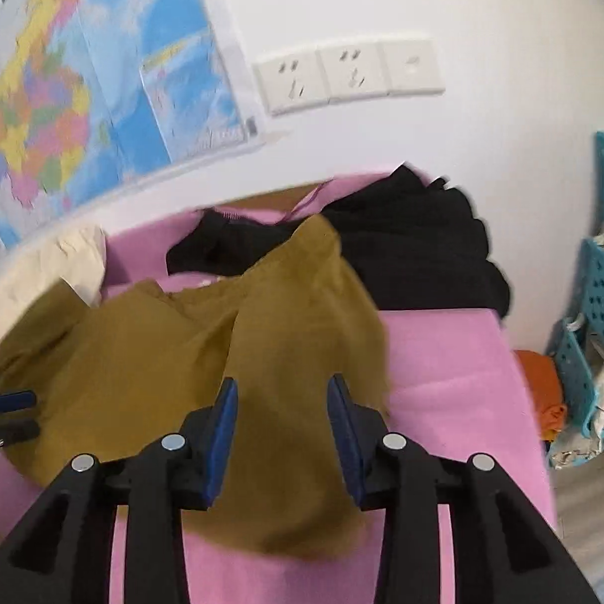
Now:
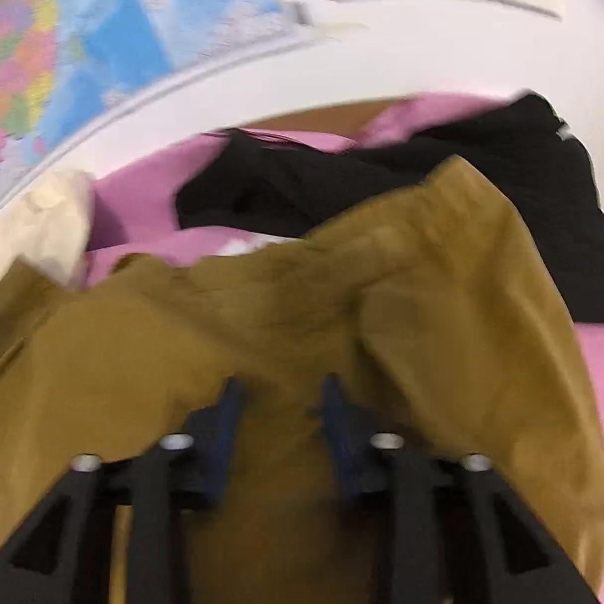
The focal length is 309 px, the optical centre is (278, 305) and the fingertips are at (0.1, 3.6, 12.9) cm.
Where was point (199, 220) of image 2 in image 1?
[181, 269]
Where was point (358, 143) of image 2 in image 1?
[288, 216]
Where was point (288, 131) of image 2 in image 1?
[244, 210]
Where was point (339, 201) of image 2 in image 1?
[264, 253]
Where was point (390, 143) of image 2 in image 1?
[307, 214]
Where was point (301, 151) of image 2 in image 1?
[250, 224]
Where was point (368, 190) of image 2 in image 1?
[274, 245]
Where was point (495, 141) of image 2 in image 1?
[373, 204]
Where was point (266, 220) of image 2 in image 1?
[223, 268]
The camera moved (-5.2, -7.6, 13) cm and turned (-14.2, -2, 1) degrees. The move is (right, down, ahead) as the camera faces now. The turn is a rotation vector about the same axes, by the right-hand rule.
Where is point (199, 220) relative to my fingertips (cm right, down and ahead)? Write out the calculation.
Match in image 1: (181, 269)
Lens distortion: too large to triangulate
Estimated depth ~ 31.7 cm
Right of the camera ~ -8.5 cm
Down from the camera ~ -9.1 cm
Offset = (right, down, depth) - fingertips = (-8.5, -9.1, 31.7) - (0.1, 3.6, 12.9) = (-8.6, -12.7, 18.8) cm
Between the fingers? no
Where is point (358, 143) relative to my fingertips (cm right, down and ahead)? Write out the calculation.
Match in image 1: (288, 216)
Lens distortion: too large to triangulate
Estimated depth ~ 27.2 cm
Right of the camera ~ 8.1 cm
Down from the camera ~ -16.2 cm
Offset = (right, down, depth) - fingertips = (8.1, -16.2, 27.2) - (0.1, 3.6, 12.9) = (8.0, -19.8, 14.3) cm
Between the fingers? no
